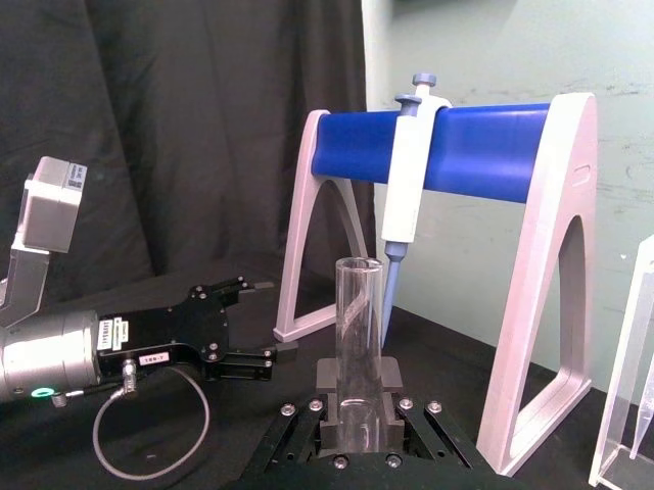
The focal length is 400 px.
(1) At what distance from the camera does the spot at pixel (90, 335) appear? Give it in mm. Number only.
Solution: 295
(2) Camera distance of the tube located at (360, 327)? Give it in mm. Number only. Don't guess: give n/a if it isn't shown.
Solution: 140
